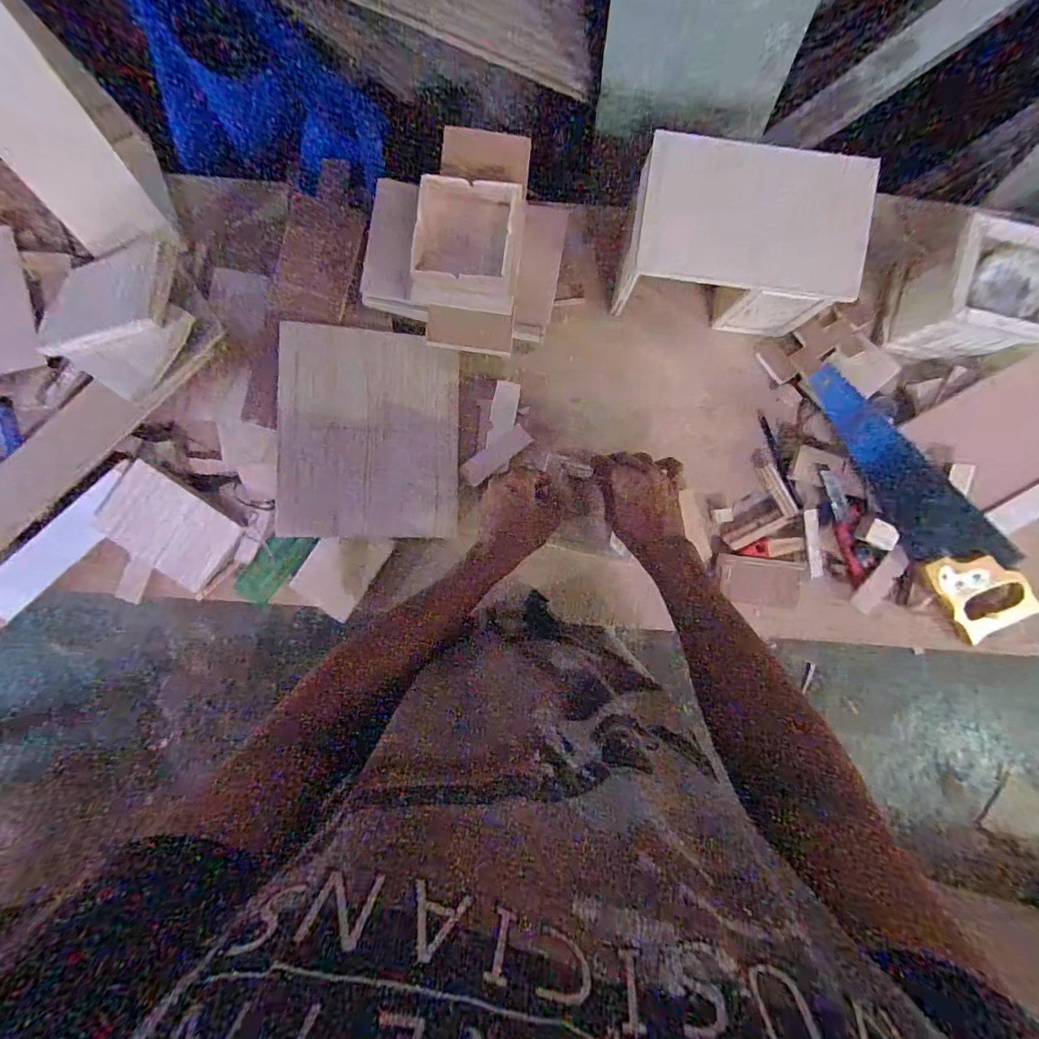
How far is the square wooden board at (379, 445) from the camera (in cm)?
56.7
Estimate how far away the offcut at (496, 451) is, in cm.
59.6
